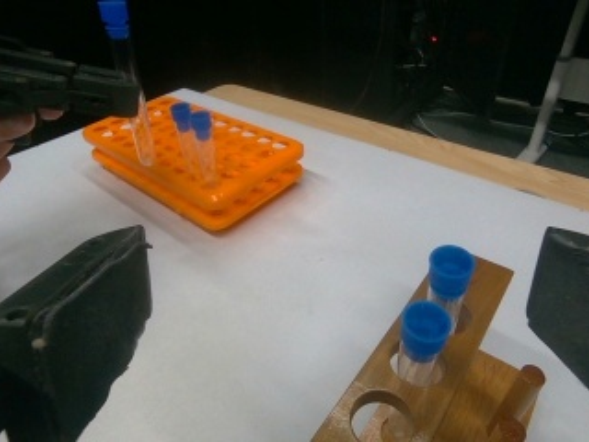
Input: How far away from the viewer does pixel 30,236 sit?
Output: Its depth is about 38.3 centimeters.
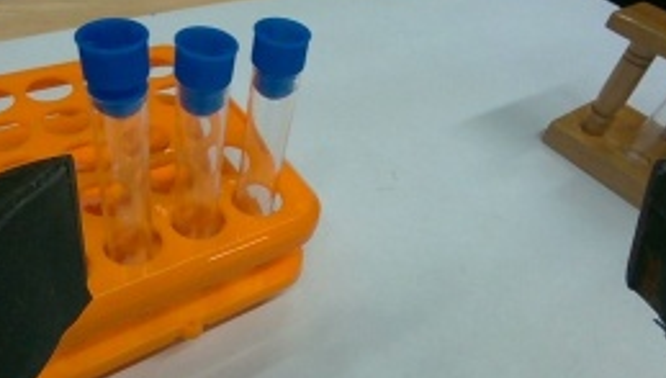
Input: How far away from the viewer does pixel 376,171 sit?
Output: Its depth is about 29.2 centimeters.
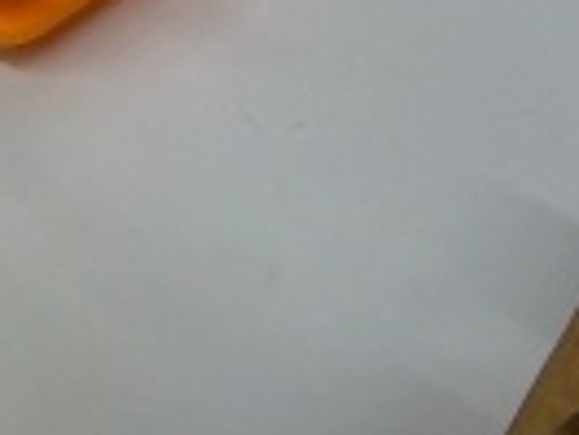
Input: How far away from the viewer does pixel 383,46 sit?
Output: Its depth is about 31.8 centimeters.
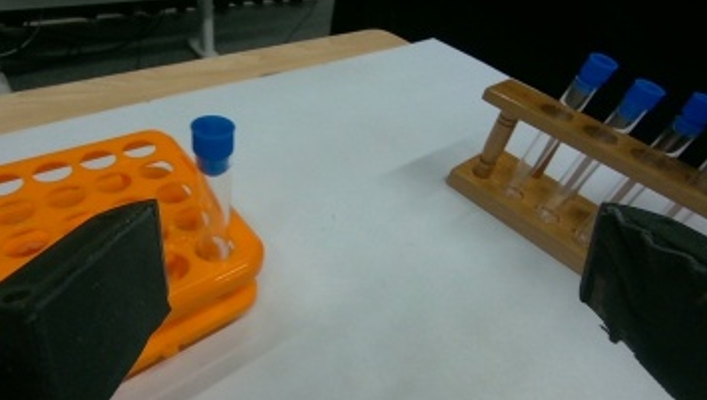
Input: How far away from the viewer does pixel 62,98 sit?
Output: Its depth is about 37.9 centimeters.
